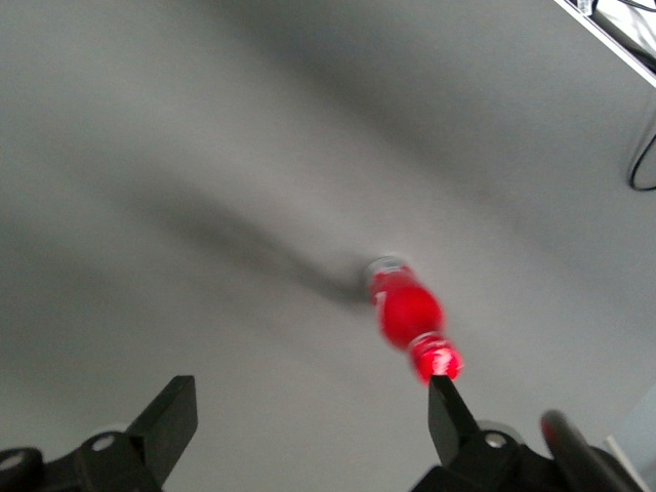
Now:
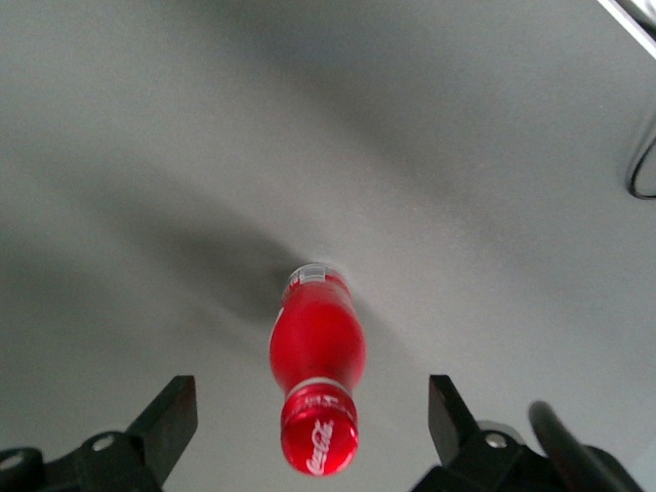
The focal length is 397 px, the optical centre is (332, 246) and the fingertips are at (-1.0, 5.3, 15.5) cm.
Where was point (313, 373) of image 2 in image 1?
[419, 331]
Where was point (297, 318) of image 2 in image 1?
[397, 298]
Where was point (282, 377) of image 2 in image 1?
[399, 339]
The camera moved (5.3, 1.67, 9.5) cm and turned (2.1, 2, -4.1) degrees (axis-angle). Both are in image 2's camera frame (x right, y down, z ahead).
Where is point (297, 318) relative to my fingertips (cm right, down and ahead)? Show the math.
In image 1: (397, 298)
Lens distortion: small
With the camera's turn undone = (397, 298) rotated by (-2.1, -2, 4.1) degrees = (379, 317)
Parallax in x = 379 - 297 = 82 px
Pixels from centre = 379 - 332 = 47 px
Depth = (focal length * move right - pixels from centre * move ahead) / parallax = (397 * 5.3 - 47 * 9.5) / 82 = (2104.1 - 446.5) / 82 = 1657.6 / 82 = 20.2 cm
Right of the camera = (x - centre x) * depth / focal length = (297 - 332) * 20.2 / 397 = -1.8 cm
Down from the camera = (y - centre y) * depth / focal length = (318 - 246) * 20.2 / 397 = 3.7 cm
Offset = (right, down, depth) - fingertips = (-1.8, 3.7, 20.2) - (-1.0, 5.3, 15.5) = (-0.8, -1.6, 4.7) cm
Would closing now pinch that exact spot? no
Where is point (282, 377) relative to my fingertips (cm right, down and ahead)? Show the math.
In image 1: (399, 339)
Lens distortion: small
With the camera's turn undone = (399, 339) rotated by (-2.1, -2, 4.1) degrees = (378, 358)
Parallax in x = 378 - 282 = 96 px
Pixels from centre = 378 - 332 = 46 px
Depth = (focal length * move right - pixels from centre * move ahead) / parallax = (397 * 5.3 - 46 * 9.5) / 96 = (2104.1 - 437) / 96 = 1667.1 / 96 = 17.4 cm
Right of the camera = (x - centre x) * depth / focal length = (282 - 332) * 17.4 / 397 = -2.2 cm
Down from the camera = (y - centre y) * depth / focal length = (377 - 246) * 17.4 / 397 = 5.7 cm
Offset = (right, down, depth) - fingertips = (-2.2, 5.7, 17.4) - (-1.0, 5.3, 15.5) = (-1.2, 0.4, 1.9) cm
Would closing now pinch that exact spot? no
